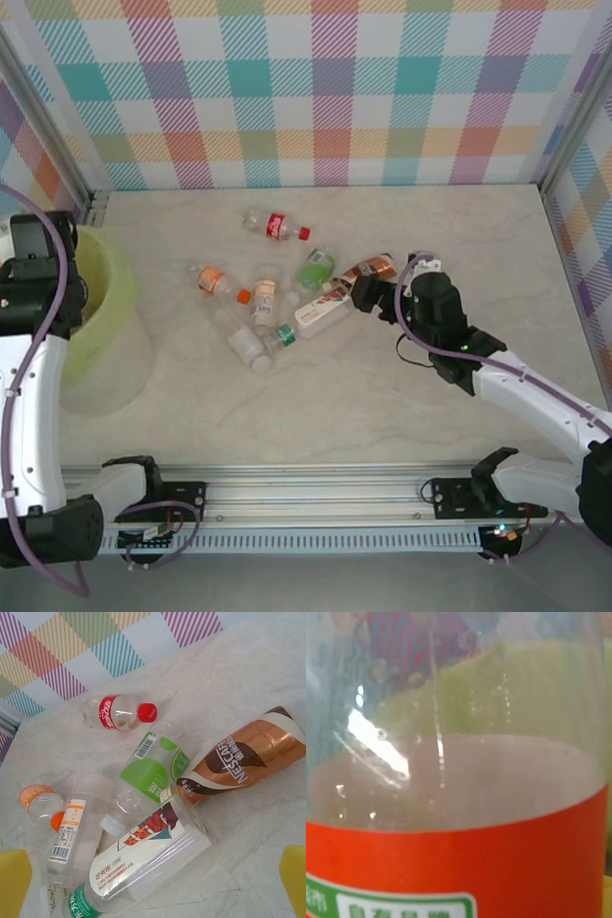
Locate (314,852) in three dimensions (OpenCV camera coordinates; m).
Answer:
(-0.021, 0.013, 0.048)

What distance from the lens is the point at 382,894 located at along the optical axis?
45mm

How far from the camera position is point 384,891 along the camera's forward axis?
0.044m

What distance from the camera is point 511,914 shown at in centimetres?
4.5

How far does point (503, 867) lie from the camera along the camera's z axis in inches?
1.77

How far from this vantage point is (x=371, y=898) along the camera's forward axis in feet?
0.148

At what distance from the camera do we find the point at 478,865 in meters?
0.044

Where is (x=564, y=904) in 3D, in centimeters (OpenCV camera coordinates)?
(1.5, 2.1, 5.0)

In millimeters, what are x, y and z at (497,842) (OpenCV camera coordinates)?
(5, 10, 44)

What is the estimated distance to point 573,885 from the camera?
0.051m

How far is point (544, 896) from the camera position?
4.7 centimetres

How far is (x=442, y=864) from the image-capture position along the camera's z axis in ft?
0.143
